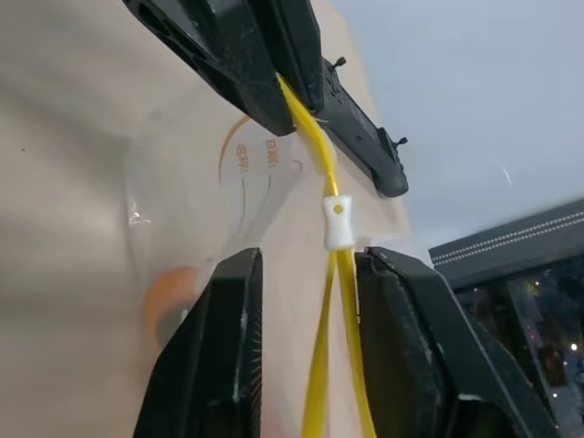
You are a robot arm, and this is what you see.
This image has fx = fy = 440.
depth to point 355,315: 9.2 centimetres
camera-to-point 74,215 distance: 18.2 centimetres
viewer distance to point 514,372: 6.0 centimetres
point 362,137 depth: 47.5 centimetres
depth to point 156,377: 6.3 centimetres
